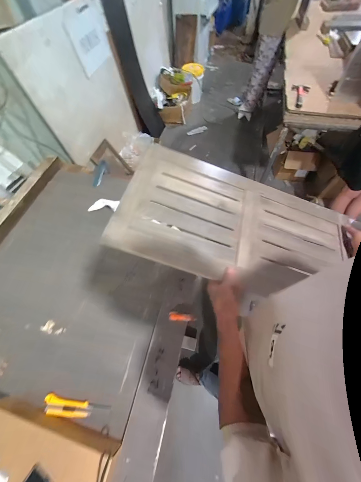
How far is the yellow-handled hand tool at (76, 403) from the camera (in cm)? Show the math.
Edges: (45, 397), (108, 409)
True span across the line of sight ≈ 18.0 cm
Span in pixels = √((108 − 45)² + (409 − 397)²) = 64 px
Focal length ≈ 190 px
Distance from the camera = focal length × true span ÷ span in pixels = 190 × 18.0 ÷ 64 = 53.4 cm
